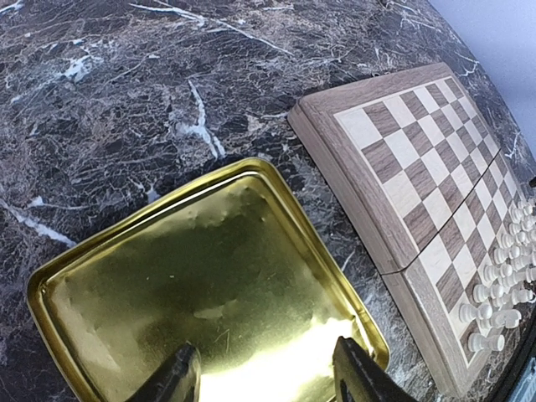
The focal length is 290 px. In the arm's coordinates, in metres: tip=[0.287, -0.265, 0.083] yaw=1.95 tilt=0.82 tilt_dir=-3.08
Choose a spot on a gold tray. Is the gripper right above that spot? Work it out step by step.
Gold tray: pixel (222, 267)
Spot straight below the gripper: (228, 334)
Gap right in the image: about -0.003 m
Gap up in the image: about 0.040 m
Image right, in the arm's axes = (cos(yaw), sin(yaw)) = (cos(1.95), sin(1.95)) = (-0.370, 0.929)
Image up, in the arm's axes = (-sin(yaw), cos(yaw)) = (-0.929, -0.370)
Move = gap right * image right + gap up * image up = -0.003 * (-0.370, 0.929) + 0.040 * (-0.929, -0.370) = (-0.036, -0.018) m
Target = tip + move = (0.287, -0.265) + (-0.036, -0.018) = (0.251, -0.283) m
Length of the move = sqrt((-0.036)^2 + (-0.018)^2) = 0.040 m
Lined up (within 0.02 m)? 0.040 >= 0.02, so no
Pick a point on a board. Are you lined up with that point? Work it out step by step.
Board: pixel (404, 150)
Spot straight below the gripper: (228, 334)
Gap right in the image: about 0.140 m
Gap up in the image: about 0.132 m
Image right, in the arm's axes = (cos(yaw), sin(yaw)) = (cos(1.95), sin(1.95)) = (-0.370, 0.929)
Image up, in the arm's axes = (-sin(yaw), cos(yaw)) = (-0.929, -0.370)
Move = gap right * image right + gap up * image up = 0.140 * (-0.370, 0.929) + 0.132 * (-0.929, -0.370) = (-0.174, 0.081) m
Target = tip + move = (0.287, -0.265) + (-0.174, 0.081) = (0.113, -0.184) m
Length of the move = sqrt((-0.174)^2 + 0.081^2) = 0.192 m
Lined up (within 0.02 m)? 0.192 >= 0.02, so no
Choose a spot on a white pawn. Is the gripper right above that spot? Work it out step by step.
White pawn: pixel (477, 342)
Spot straight below the gripper: (228, 334)
Gap right in the image: about 0.198 m
Gap up in the image: about -0.035 m
Image right, in the arm's axes = (cos(yaw), sin(yaw)) = (cos(1.95), sin(1.95)) = (-0.370, 0.929)
Image up, in the arm's axes = (-sin(yaw), cos(yaw)) = (-0.929, -0.370)
Move = gap right * image right + gap up * image up = 0.198 * (-0.370, 0.929) + (-0.035) * (-0.929, -0.370) = (-0.041, 0.197) m
Target = tip + move = (0.287, -0.265) + (-0.041, 0.197) = (0.246, -0.068) m
Length of the move = sqrt((-0.041)^2 + 0.197^2) = 0.201 m
Lined up (within 0.02 m)? 0.201 >= 0.02, so no
